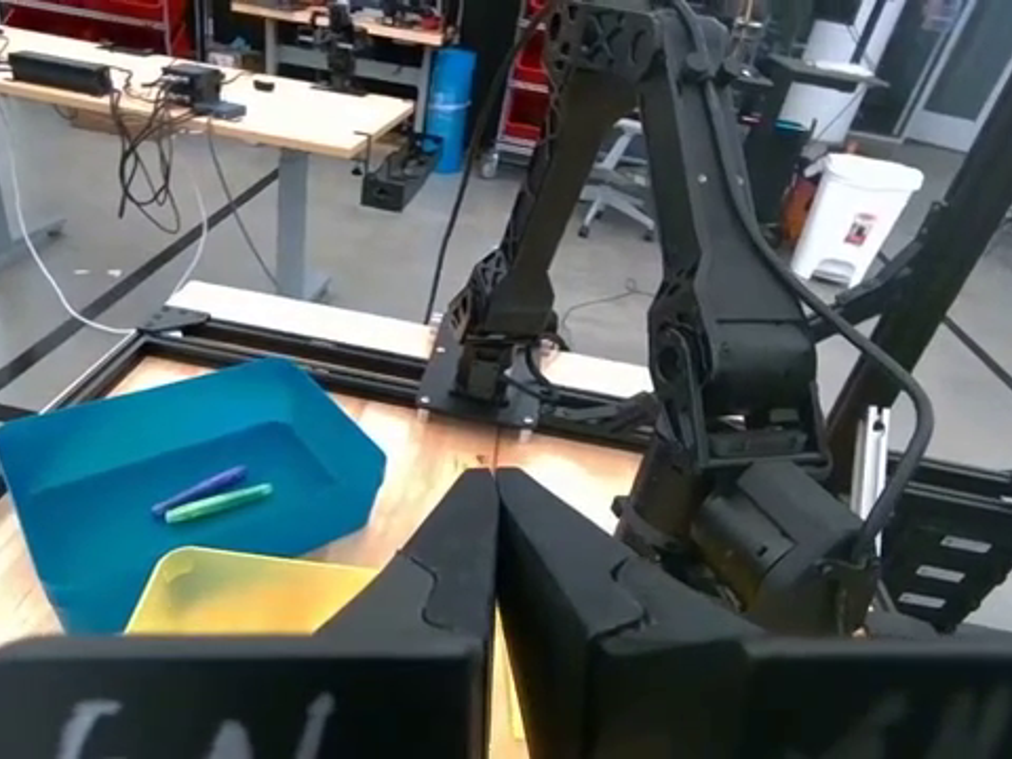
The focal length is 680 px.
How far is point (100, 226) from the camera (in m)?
3.166
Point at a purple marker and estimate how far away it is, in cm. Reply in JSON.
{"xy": [222, 481], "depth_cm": 58.3}
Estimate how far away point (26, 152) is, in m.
3.795
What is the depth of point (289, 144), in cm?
185.6
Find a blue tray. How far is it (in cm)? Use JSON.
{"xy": [104, 456], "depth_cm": 58.5}
